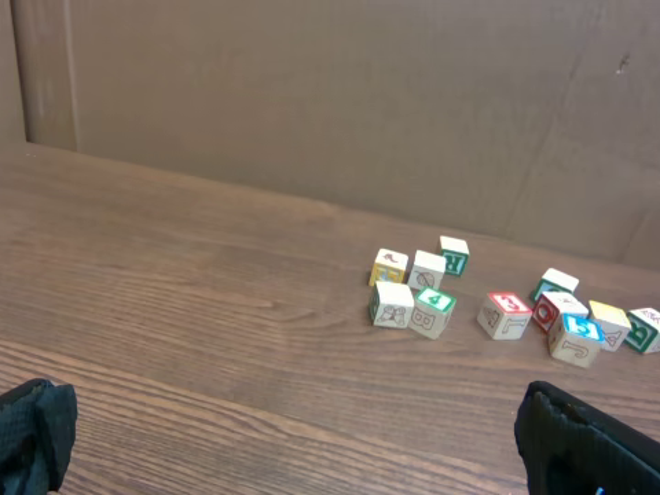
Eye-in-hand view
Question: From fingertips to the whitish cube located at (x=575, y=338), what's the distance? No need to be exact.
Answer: around 381mm

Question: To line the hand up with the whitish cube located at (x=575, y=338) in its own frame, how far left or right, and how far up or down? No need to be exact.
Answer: right: 252mm, down: 162mm

